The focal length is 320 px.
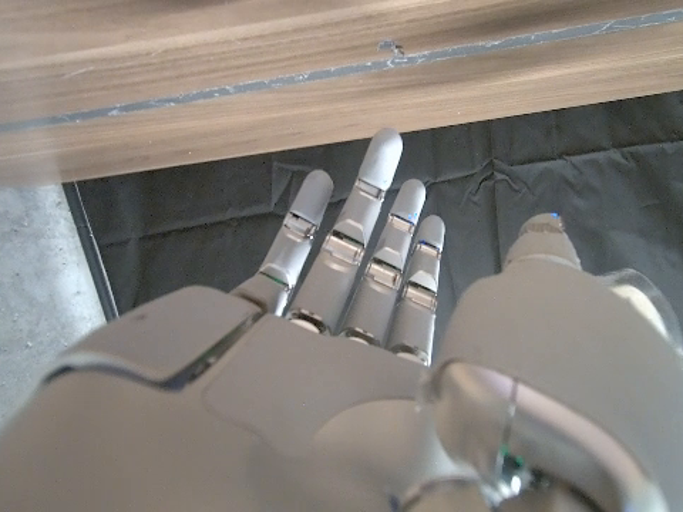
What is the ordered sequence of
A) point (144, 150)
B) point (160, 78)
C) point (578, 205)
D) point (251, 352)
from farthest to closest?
point (578, 205)
point (144, 150)
point (160, 78)
point (251, 352)

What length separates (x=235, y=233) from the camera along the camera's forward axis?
2.093ft

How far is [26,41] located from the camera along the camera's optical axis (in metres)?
0.21

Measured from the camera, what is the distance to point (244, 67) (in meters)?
0.26

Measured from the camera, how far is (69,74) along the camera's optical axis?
0.25 metres

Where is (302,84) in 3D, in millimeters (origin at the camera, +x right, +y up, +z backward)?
(-34, 146, -305)

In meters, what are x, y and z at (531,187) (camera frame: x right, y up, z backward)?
(0.346, 0.116, -0.538)

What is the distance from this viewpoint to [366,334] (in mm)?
109

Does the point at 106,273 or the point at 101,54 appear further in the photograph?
the point at 106,273

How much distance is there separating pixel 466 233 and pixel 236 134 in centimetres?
40.6

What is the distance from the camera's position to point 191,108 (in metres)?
0.34

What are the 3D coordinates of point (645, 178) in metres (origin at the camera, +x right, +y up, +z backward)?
(0.535, 0.127, -0.498)

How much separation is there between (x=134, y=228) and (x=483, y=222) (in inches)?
26.25

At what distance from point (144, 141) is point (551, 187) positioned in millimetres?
628

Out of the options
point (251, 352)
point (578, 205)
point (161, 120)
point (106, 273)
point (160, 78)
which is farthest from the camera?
point (106, 273)

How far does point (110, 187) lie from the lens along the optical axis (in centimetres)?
66.3

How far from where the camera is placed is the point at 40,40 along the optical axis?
0.21 meters

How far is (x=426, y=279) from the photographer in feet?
0.41

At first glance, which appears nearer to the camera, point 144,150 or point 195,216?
point 144,150

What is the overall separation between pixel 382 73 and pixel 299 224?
0.734 ft

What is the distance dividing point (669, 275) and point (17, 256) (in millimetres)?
1134

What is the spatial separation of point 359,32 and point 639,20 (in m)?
0.23

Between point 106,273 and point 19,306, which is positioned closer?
point 19,306
